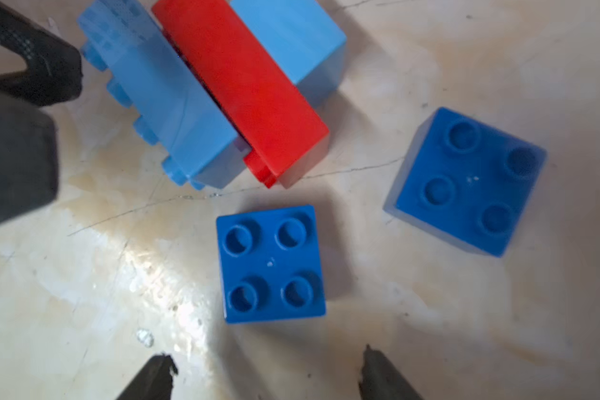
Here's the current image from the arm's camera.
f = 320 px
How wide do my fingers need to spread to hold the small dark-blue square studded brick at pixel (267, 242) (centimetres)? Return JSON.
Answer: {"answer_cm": 3.1}
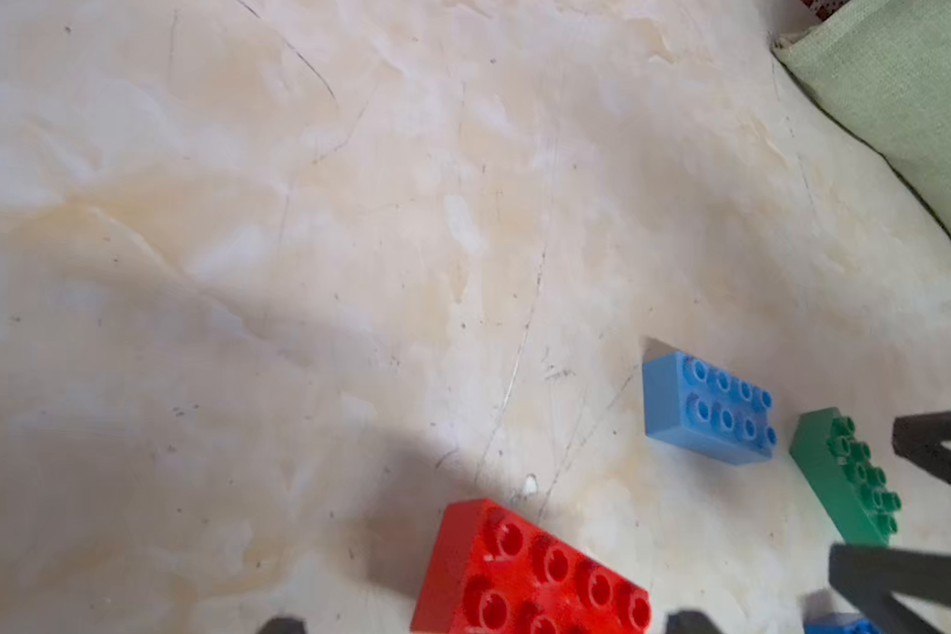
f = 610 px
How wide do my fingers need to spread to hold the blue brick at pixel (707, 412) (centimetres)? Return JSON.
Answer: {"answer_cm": 3.4}
